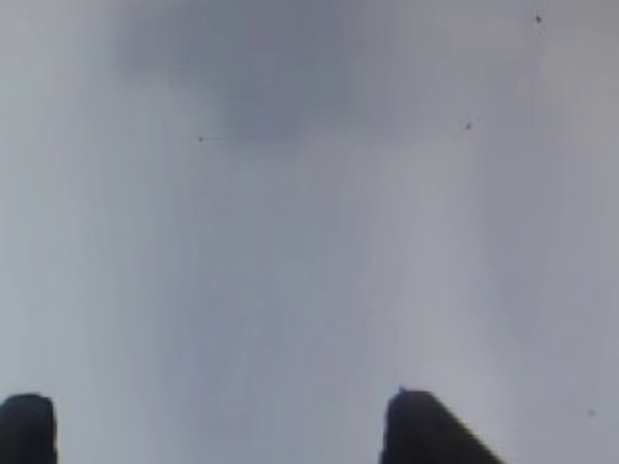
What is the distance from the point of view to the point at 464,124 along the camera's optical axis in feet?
1.010

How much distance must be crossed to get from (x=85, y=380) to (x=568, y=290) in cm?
15.6

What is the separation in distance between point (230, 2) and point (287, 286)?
0.284 feet

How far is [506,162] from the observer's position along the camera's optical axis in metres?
0.313

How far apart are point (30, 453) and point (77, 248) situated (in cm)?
18.0

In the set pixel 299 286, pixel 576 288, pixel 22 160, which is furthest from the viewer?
pixel 576 288

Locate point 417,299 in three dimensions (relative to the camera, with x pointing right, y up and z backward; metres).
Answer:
(0.033, -0.021, -0.307)

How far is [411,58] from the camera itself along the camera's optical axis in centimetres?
30.1

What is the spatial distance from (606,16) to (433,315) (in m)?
0.110

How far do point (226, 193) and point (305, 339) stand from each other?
51mm

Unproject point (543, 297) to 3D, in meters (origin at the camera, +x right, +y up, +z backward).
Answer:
(0.074, -0.021, -0.319)

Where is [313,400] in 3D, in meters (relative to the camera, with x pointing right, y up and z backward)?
(0.001, -0.051, -0.298)

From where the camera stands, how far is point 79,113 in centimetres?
27.2

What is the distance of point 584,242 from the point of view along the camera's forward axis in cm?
32.2

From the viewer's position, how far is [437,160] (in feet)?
1.003

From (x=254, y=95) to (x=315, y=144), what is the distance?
0.024 m

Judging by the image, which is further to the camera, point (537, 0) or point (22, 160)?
point (537, 0)

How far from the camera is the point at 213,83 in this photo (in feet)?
0.930

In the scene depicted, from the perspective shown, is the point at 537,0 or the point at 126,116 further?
the point at 537,0

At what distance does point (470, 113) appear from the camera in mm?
308

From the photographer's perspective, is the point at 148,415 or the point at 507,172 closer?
the point at 148,415

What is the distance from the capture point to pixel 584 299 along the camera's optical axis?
323 millimetres

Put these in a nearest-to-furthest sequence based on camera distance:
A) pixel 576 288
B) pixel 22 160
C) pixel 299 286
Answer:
pixel 22 160
pixel 299 286
pixel 576 288
